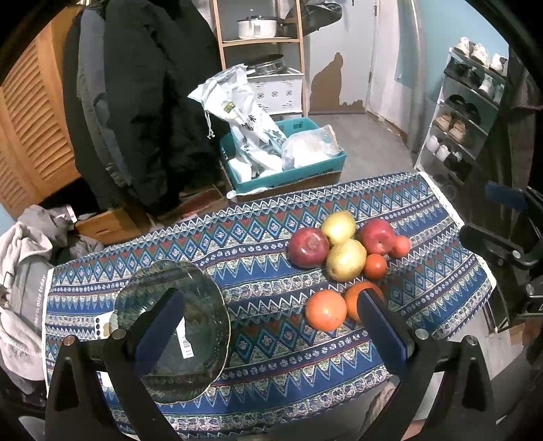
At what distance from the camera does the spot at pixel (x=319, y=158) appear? 23.7 inches.
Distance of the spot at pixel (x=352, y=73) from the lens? 52.4 inches.
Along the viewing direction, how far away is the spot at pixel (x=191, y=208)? 31.2 inches.
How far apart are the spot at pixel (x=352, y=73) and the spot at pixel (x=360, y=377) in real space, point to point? 75.3 inches.
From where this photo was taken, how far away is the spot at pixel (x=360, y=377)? 8.6 inches.
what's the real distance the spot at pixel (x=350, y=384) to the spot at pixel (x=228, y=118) 23.8 inches.
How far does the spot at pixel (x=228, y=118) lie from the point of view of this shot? 19.0 inches.
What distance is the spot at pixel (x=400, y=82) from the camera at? 45.3 inches.
